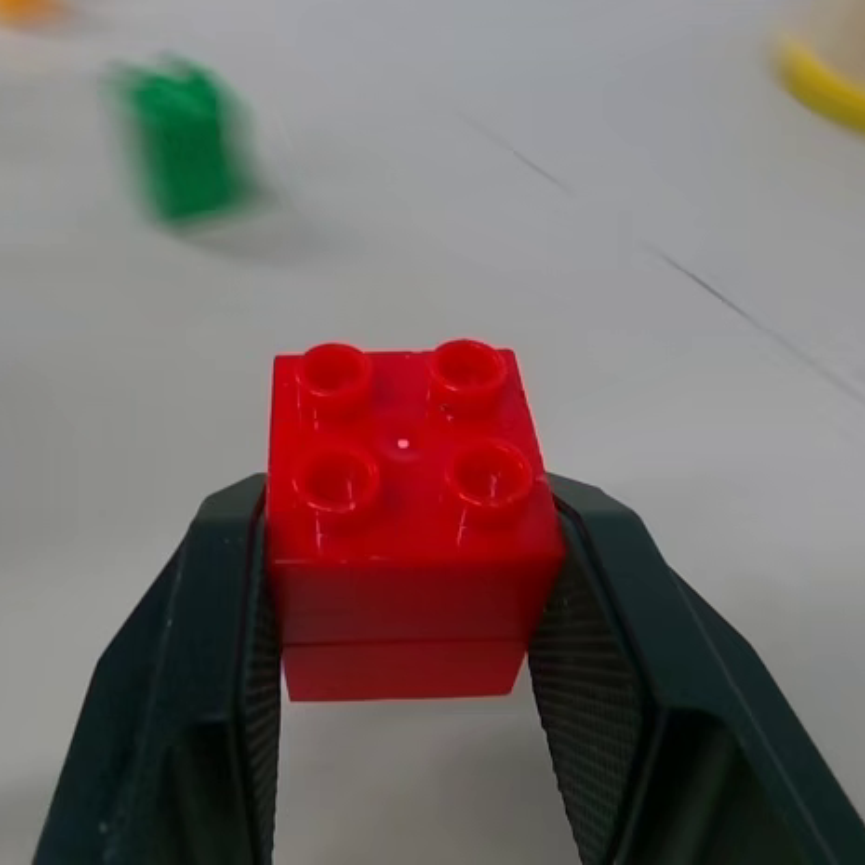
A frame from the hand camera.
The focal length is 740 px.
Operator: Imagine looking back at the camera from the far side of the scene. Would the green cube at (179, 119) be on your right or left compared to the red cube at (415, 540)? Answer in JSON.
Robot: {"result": "right"}
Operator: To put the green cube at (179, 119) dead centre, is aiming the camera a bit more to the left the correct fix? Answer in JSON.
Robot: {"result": "yes"}
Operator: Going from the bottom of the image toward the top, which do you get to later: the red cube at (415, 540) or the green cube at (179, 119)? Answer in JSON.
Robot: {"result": "the green cube"}
